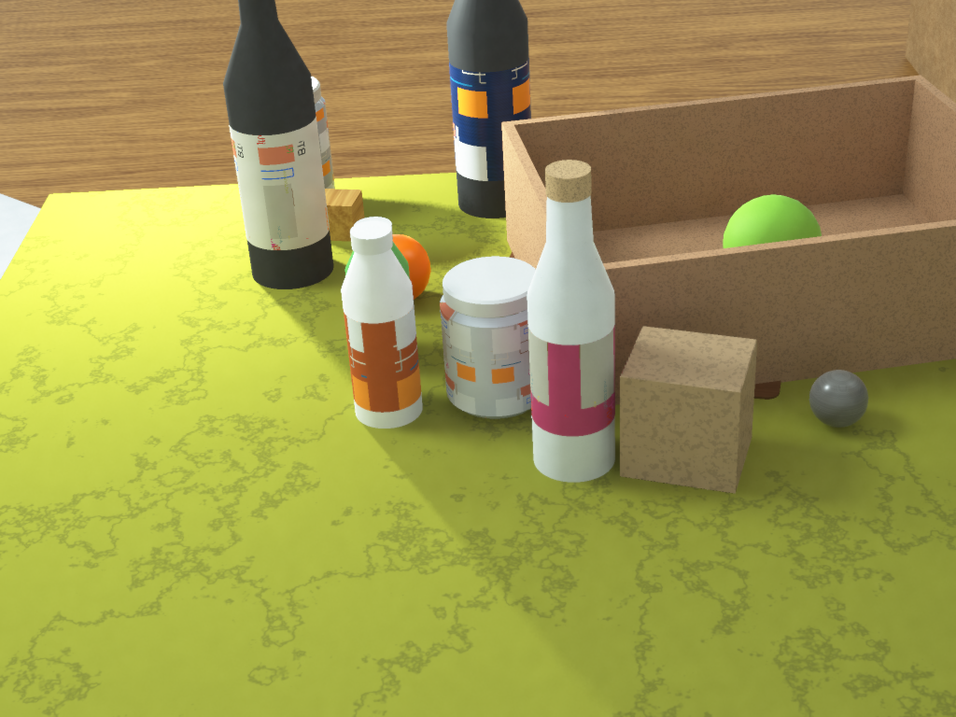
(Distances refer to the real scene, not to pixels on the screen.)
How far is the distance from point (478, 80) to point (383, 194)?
189 mm

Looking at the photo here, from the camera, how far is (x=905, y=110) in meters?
1.349

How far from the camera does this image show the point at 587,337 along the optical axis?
967mm

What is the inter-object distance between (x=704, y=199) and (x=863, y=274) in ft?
0.983

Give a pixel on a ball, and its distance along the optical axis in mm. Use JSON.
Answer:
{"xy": [838, 399], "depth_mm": 1043}

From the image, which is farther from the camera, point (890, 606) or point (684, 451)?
point (684, 451)

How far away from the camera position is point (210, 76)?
4.330 metres

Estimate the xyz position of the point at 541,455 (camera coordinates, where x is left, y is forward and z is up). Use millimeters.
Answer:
(-46, 1031, -70)

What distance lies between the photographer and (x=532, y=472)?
104.1 centimetres

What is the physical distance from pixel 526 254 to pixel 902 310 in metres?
0.327

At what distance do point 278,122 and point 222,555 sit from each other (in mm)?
412

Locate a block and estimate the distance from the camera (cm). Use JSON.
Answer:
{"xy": [344, 212], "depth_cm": 136.2}

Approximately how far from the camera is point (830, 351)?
1.118m

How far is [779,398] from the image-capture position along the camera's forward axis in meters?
1.107

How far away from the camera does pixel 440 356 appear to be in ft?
3.895

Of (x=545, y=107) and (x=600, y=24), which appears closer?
(x=545, y=107)

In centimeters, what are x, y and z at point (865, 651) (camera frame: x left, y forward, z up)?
(-23.5, 86.7, -17.7)

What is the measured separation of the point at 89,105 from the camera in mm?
4175

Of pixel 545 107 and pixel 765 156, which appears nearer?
pixel 765 156
